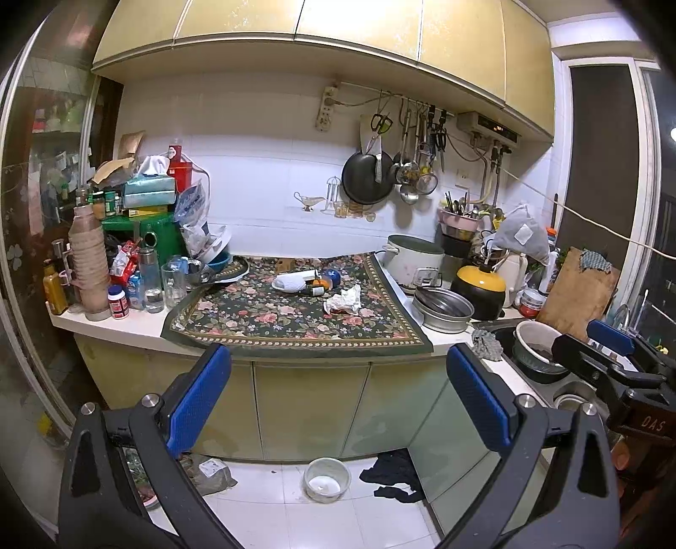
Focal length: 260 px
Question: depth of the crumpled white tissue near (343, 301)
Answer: About 78.5 cm.

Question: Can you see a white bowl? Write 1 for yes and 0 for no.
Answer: 1

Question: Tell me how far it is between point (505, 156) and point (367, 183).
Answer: About 82.7 cm.

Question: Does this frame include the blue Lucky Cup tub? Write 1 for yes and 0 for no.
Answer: 0

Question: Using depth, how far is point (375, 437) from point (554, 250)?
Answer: About 114.7 cm.

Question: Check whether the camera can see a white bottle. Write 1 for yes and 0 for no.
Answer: 1

